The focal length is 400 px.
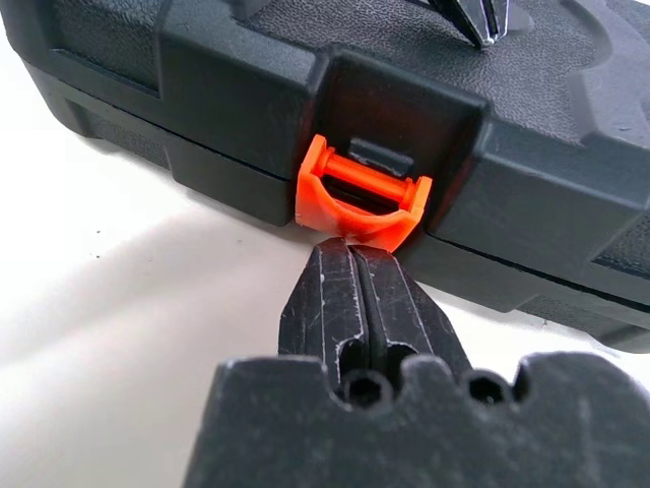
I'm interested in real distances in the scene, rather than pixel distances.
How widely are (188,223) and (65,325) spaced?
4.3 cm

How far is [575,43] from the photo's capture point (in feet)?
0.38

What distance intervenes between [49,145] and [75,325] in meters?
0.06

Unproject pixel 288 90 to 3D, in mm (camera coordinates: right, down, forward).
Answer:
(-6, -30, 79)

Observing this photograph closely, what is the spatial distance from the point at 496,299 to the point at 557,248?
2.9cm

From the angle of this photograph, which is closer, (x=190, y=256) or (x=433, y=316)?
(x=433, y=316)

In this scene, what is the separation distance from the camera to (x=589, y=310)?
0.11 metres

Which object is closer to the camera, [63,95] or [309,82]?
[309,82]

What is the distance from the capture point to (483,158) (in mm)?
77

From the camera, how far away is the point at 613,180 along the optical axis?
0.08 meters

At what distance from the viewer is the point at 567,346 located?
0.415 feet

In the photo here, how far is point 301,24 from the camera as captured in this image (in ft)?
0.28

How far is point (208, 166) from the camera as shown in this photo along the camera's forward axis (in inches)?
4.23

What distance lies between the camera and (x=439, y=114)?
83 mm

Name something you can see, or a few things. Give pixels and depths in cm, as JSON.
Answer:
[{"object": "orange latch", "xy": [360, 197], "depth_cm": 8.9}]

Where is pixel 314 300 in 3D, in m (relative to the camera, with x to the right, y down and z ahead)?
(-0.001, 0.010, 0.069)

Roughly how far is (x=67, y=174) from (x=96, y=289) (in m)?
0.04
